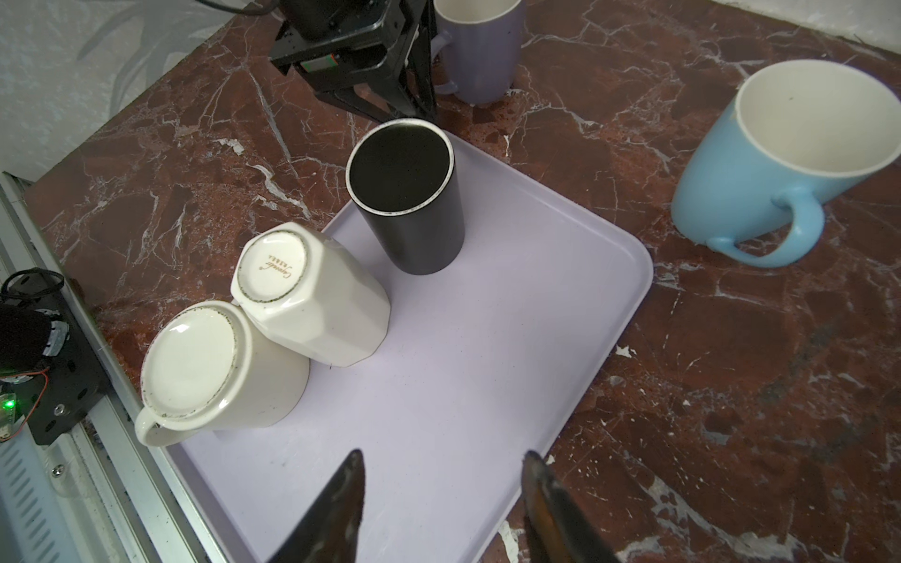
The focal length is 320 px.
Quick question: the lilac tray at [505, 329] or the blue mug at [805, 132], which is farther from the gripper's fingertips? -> the blue mug
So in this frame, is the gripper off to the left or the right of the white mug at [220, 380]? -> right
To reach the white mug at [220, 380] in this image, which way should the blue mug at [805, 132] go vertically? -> down
